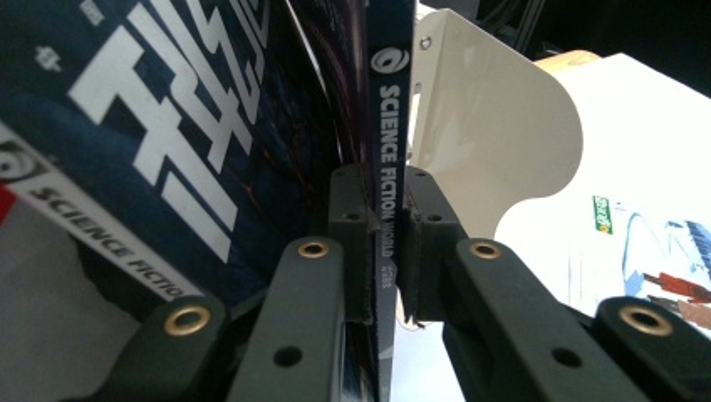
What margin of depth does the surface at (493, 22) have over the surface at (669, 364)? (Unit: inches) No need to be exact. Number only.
68

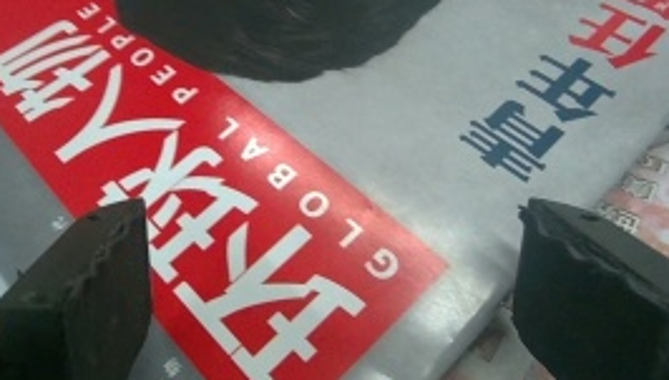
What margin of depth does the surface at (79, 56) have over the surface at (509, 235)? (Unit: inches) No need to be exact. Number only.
2

